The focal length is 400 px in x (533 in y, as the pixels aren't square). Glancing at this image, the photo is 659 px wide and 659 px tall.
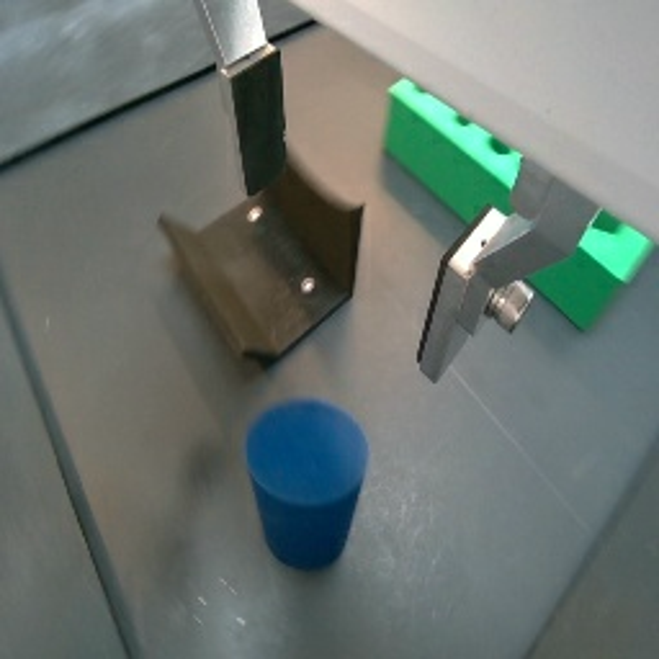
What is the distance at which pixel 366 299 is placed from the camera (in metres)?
0.332

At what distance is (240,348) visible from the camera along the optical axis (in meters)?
0.265

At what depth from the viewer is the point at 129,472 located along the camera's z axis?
0.867 feet

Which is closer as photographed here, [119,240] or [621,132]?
[621,132]

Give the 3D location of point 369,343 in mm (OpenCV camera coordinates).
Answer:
(37, 8, 314)

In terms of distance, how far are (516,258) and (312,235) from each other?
245 mm

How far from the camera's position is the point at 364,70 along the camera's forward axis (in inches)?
18.86

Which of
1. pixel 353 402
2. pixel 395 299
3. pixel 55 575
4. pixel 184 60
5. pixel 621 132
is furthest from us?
pixel 184 60

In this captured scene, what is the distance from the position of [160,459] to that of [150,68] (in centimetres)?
33.5

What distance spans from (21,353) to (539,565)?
1.238 feet

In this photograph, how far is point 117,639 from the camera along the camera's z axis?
0.214m

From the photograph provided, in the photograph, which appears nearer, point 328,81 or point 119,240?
point 119,240

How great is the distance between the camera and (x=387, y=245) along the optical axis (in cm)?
35.8

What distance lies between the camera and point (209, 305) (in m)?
0.281

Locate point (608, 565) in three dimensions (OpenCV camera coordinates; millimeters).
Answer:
(170, 105, 236)

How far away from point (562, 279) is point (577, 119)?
0.301 m

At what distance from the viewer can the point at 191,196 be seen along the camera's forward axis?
376mm

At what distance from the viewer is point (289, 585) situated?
0.783ft

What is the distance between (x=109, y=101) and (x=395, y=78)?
0.318 meters

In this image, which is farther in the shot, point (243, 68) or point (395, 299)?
point (395, 299)

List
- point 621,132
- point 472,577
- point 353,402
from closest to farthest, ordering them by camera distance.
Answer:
point 621,132, point 472,577, point 353,402

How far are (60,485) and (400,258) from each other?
0.280m

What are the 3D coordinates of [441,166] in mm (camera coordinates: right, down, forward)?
(110, -113, 368)
